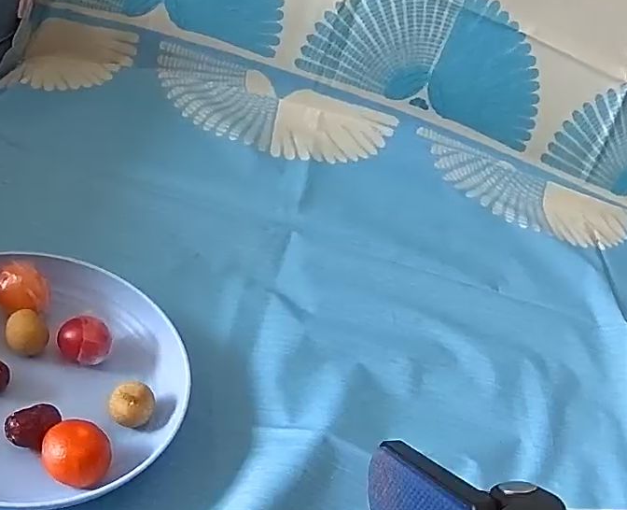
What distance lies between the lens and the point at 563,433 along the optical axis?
1.553ft

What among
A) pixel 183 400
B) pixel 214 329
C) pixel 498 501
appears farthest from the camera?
pixel 214 329

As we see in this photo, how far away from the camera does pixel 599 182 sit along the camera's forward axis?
780 millimetres

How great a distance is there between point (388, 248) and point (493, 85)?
0.275 meters

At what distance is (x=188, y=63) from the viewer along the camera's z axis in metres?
0.745

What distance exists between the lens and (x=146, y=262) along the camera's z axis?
505 millimetres

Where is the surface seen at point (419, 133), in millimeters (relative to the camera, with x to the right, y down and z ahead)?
(119, -131, 753)

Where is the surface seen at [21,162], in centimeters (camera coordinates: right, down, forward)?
(-24.3, -8.0, 54.8)

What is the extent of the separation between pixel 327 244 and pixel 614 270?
308 millimetres

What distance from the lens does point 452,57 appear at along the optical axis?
73.6 centimetres

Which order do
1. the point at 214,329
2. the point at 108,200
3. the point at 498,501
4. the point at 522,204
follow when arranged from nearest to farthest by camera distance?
the point at 498,501 < the point at 214,329 < the point at 108,200 < the point at 522,204

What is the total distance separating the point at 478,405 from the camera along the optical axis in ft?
1.561

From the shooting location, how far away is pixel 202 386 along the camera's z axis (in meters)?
0.425

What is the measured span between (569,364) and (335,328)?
0.199 metres

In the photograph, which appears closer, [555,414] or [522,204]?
[555,414]

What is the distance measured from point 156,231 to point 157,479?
230 millimetres

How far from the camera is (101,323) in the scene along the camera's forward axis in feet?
1.333

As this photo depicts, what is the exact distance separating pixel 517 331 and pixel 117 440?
13.14 inches

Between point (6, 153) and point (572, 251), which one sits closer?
point (6, 153)

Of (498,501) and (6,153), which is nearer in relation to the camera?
(498,501)

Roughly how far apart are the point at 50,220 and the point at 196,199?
0.127 m

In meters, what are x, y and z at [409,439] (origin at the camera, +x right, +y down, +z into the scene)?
(0.064, 0.115, 0.431)

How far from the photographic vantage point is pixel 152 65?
73.7 centimetres
